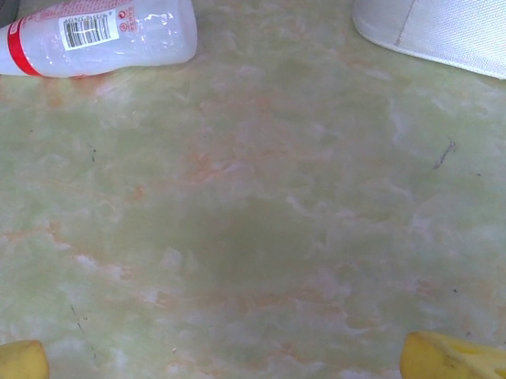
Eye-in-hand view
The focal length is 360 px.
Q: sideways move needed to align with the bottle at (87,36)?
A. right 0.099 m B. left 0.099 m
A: B.
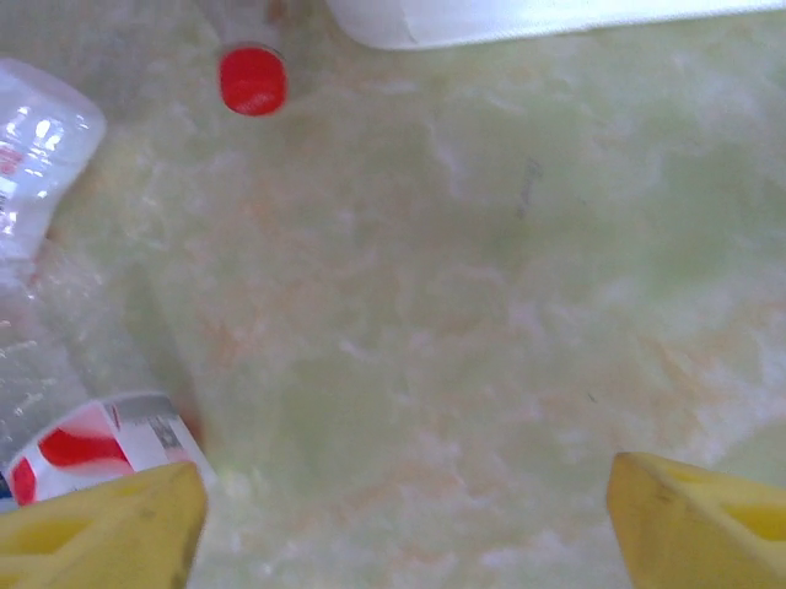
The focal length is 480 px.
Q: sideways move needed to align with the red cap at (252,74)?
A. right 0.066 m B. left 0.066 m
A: B.
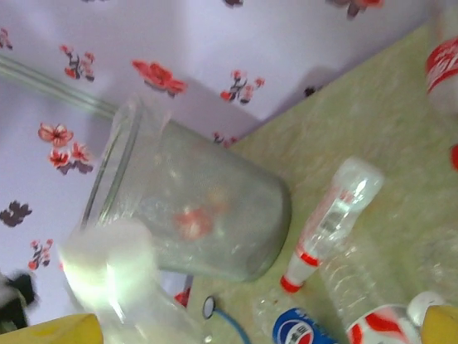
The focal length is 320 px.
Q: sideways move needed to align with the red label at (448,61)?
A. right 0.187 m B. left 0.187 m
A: A.
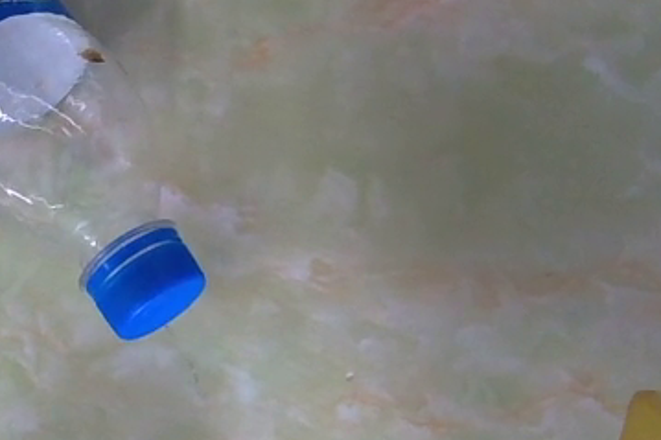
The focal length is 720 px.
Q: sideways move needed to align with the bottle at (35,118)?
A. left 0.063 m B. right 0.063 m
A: A.
